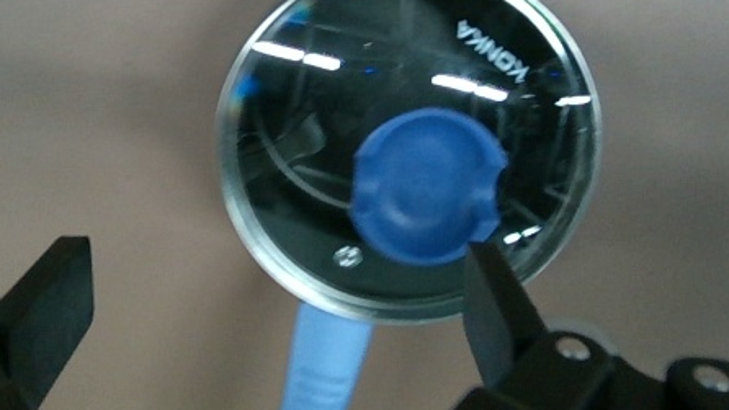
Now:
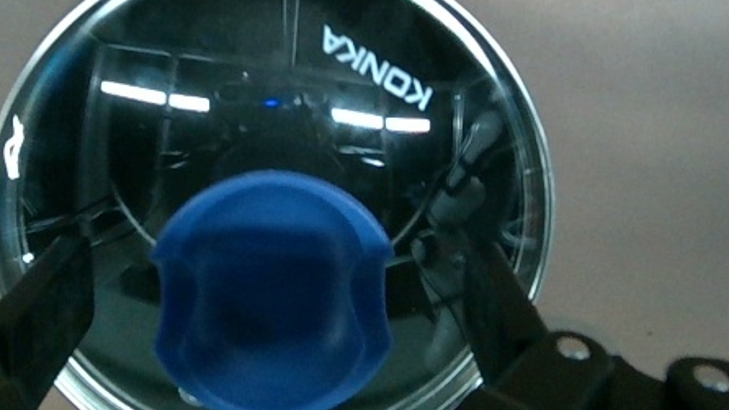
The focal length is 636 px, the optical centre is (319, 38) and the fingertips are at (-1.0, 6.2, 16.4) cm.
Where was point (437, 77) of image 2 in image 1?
[528, 64]
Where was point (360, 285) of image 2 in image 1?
[483, 184]
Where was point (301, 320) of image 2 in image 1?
[443, 205]
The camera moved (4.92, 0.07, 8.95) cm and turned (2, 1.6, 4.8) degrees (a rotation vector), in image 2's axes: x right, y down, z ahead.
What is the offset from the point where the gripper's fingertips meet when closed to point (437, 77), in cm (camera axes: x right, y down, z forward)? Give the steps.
In image 1: (528, 64)
Lens distortion: small
Corrected for the turn = (528, 64) rotated by (-2, -1.6, -4.8) degrees = (511, 69)
Disparity in x = 511 - 437 = 74 px
Pixels from centre = 511 - 319 = 192 px
Depth = (focal length × move right - pixels from centre × move ahead) / disparity = (636 × 4.92 - 192 × 8.95) / 74 = (3129.12 - 1718.4) / 74 = 1410.72 / 74 = 19.1 cm
Right of the camera = (x - centre x) × depth / focal length = (437 - 319) × 19.1 / 636 = 3.5 cm
Down from the camera = (y - centre y) × depth / focal length = (77 - 38) × 19.1 / 636 = 1.2 cm
From the fingertips = (right, down, depth) - fingertips = (3.5, 1.2, 19.1) - (-1.0, 6.2, 16.4) = (4.5, -5.0, 2.7) cm
Would the fingertips close on that exact spot? no
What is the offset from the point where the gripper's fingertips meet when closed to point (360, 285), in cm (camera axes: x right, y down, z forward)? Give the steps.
In image 1: (483, 184)
Lens distortion: small
Corrected for the turn = (483, 184) rotated by (-2, -1.6, -4.8) degrees = (478, 193)
Disparity in x = 478 - 360 = 118 px
Pixels from centre = 478 - 319 = 159 px
Depth = (focal length × move right - pixels from centre × move ahead) / disparity = (636 × 4.92 - 159 × 8.95) / 118 = (3129.12 - 1423.05) / 118 = 1706.07 / 118 = 14.5 cm
Right of the camera = (x - centre x) × depth / focal length = (360 - 319) × 14.5 / 636 = 0.9 cm
Down from the camera = (y - centre y) × depth / focal length = (285 - 38) × 14.5 / 636 = 5.6 cm
From the fingertips = (right, down, depth) - fingertips = (0.9, 5.6, 14.5) - (-1.0, 6.2, 16.4) = (1.9, -0.6, -1.9) cm
Would the fingertips close on that exact spot? yes
